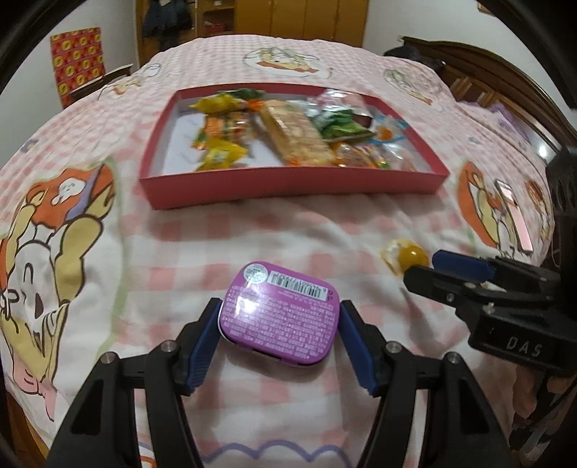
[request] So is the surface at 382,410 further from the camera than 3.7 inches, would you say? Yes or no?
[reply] no
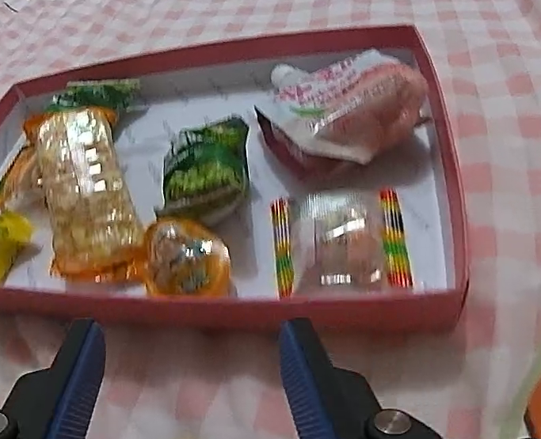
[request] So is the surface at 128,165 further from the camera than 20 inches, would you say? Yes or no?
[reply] no
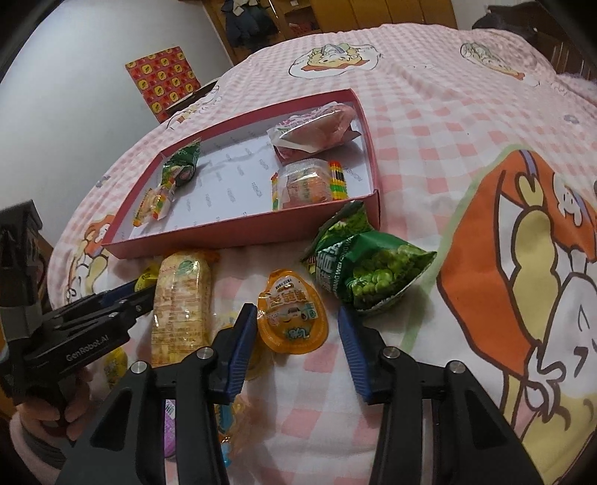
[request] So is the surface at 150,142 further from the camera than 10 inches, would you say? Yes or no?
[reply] yes
